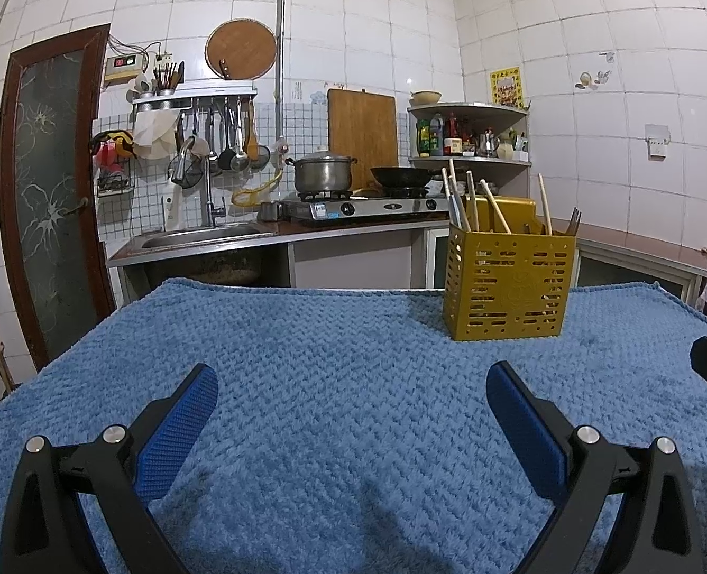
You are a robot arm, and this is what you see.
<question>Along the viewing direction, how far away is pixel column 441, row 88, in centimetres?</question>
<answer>185 centimetres</answer>
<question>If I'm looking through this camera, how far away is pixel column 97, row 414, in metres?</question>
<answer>0.21 metres</answer>
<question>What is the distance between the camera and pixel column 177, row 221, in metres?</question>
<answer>1.30 metres</answer>
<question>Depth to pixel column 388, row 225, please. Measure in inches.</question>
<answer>48 inches</answer>
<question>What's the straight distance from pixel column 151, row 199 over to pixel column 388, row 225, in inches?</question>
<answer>43 inches</answer>
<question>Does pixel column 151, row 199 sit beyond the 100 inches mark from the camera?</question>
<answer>no</answer>
